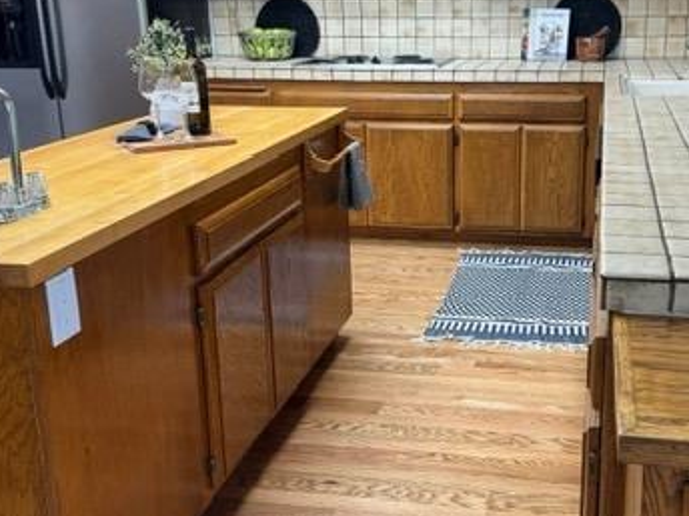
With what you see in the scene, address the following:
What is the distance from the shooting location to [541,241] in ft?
14.3

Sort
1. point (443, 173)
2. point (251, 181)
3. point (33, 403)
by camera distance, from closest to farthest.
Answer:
point (33, 403) < point (251, 181) < point (443, 173)

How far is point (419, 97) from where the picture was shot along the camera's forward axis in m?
4.24

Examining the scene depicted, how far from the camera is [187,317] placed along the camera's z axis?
204cm

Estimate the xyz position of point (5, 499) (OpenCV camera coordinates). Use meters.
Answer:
(-0.59, 0.42, 1.60)

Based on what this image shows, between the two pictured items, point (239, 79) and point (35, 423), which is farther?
point (239, 79)

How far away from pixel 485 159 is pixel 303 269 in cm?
174

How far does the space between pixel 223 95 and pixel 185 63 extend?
2123mm

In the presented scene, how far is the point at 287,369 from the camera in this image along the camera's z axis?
2.67 meters

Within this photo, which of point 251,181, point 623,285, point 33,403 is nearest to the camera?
point 623,285

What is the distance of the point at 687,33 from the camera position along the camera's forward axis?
4.36m

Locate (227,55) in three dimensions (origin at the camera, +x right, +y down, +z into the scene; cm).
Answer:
(-66, -115, 504)

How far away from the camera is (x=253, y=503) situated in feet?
7.78

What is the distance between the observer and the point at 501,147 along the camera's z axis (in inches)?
165

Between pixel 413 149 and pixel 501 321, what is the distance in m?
1.20

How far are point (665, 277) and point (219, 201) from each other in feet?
3.95

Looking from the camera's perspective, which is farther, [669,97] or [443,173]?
[443,173]

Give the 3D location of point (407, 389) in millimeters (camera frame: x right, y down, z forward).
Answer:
(215, 440, 2946)

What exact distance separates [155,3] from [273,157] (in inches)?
96.3

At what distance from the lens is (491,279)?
12.9 feet

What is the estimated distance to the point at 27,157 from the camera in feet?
7.97

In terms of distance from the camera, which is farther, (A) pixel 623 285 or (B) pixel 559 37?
(B) pixel 559 37

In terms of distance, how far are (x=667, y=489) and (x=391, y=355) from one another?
7.34ft
